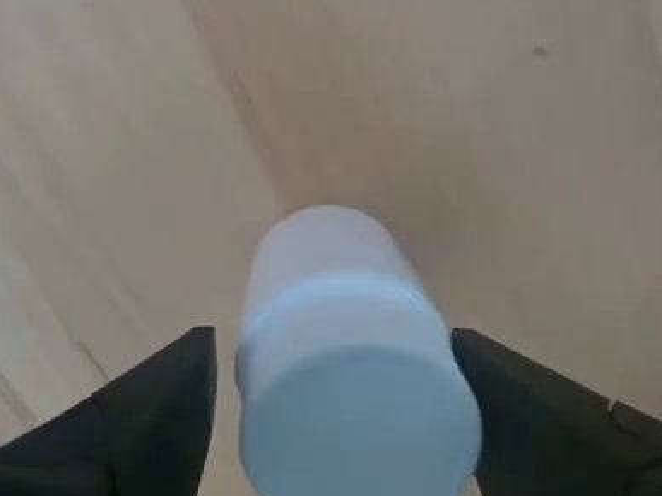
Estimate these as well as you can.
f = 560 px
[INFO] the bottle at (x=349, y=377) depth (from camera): 0.074 metres
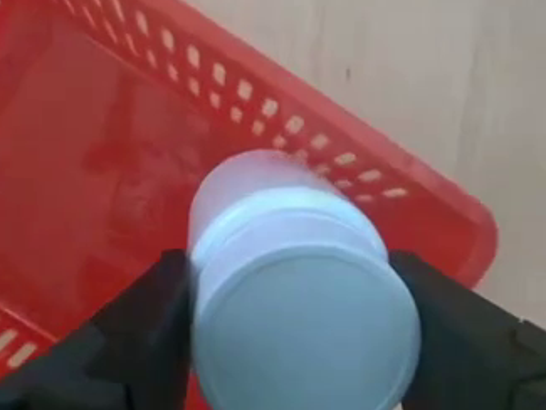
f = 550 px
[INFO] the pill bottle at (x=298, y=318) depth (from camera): 0.077 metres
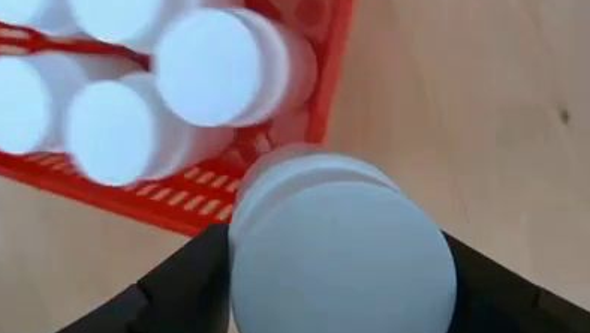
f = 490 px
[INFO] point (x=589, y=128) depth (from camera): 0.199 metres
